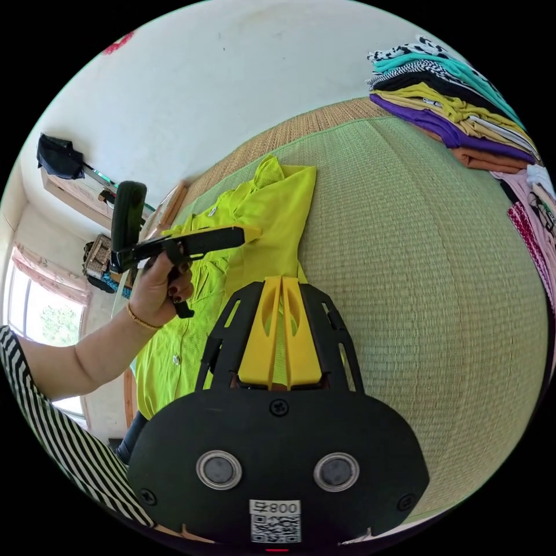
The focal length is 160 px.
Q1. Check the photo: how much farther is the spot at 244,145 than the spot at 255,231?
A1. The spot at 244,145 sits deeper in the scene than the spot at 255,231, by 33.6 centimeters.

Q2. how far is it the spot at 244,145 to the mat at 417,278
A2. A straight line from the spot at 244,145 to the mat at 417,278 would be 79.3 centimeters long.

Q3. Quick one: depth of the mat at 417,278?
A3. The mat at 417,278 has a depth from the camera of 12.9 centimeters.

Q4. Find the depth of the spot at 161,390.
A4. The distance from the camera to the spot at 161,390 is 28.0 centimeters.

